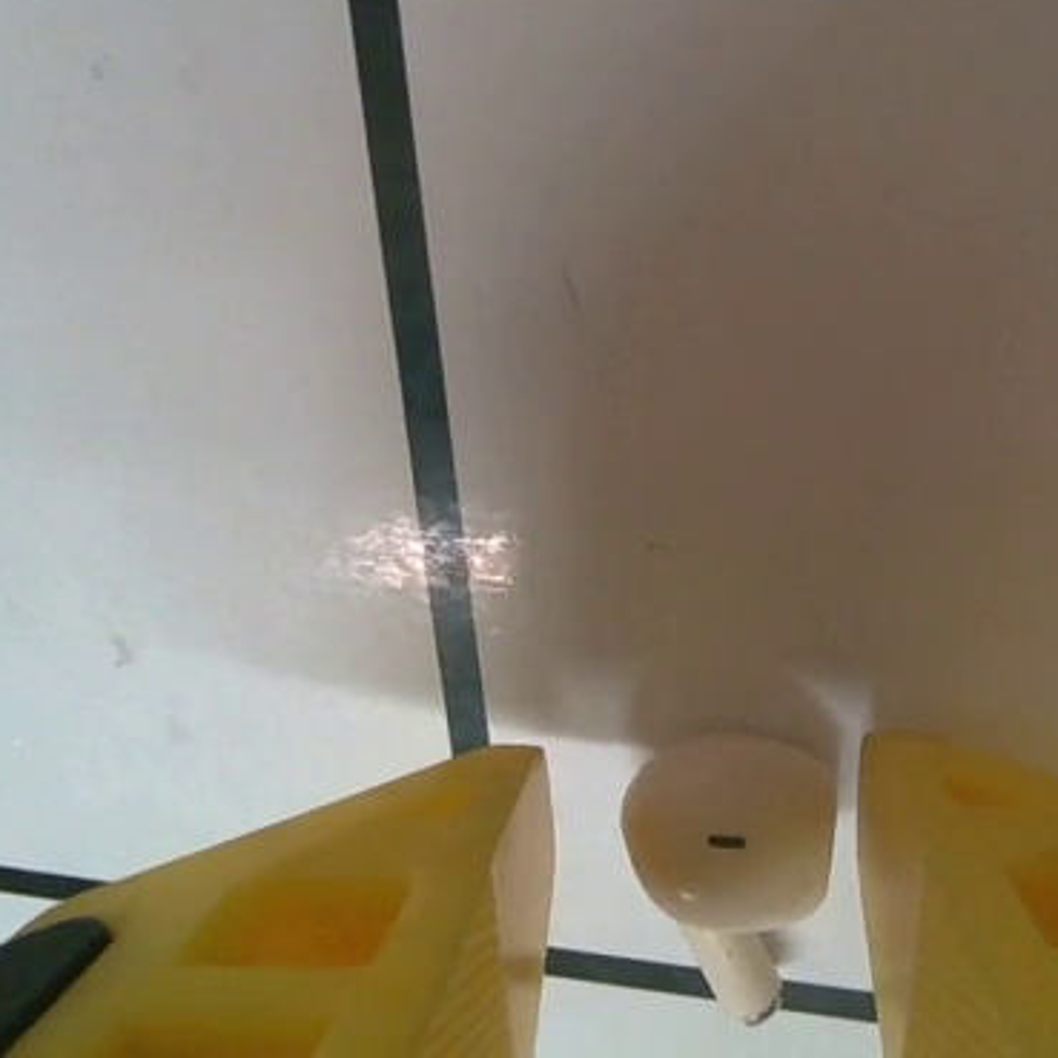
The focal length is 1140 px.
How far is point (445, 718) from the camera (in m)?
0.105
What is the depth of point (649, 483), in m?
0.091
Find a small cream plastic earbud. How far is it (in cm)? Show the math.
Pixel: (729, 812)
Edges: (623, 821), (815, 904)
Size in pixels = sqrt((815 - 623)^2 + (904 - 821)^2) = 209 px
True size ≈ 1.7 cm
Distance = focal length * true size / size in pixels = 1140 * 1.7 / 209 = 9.3 cm
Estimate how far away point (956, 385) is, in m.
0.083
